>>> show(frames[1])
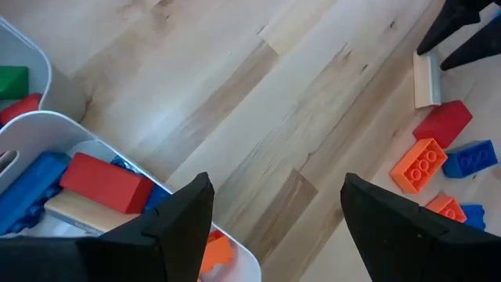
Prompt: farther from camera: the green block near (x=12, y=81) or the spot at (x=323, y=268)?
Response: The farther one is the spot at (x=323, y=268).

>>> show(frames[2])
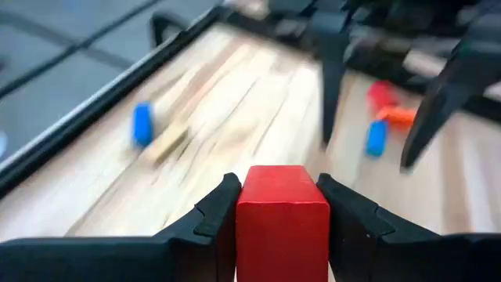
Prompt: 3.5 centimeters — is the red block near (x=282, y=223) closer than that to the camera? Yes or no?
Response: No.

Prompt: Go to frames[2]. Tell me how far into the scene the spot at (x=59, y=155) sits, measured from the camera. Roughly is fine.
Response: Around 35 centimeters.

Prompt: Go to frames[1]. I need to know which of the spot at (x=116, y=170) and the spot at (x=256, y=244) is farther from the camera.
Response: The farther one is the spot at (x=256, y=244).

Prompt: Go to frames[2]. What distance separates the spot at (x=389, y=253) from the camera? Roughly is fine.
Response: 5 centimeters.

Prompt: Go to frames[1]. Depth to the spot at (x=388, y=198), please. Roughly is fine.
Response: That's 8 centimeters.

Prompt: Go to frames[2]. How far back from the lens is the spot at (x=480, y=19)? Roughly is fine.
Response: The spot at (x=480, y=19) sits about 15 centimeters away.

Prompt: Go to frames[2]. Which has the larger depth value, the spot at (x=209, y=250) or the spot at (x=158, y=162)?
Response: The more distant is the spot at (x=158, y=162).

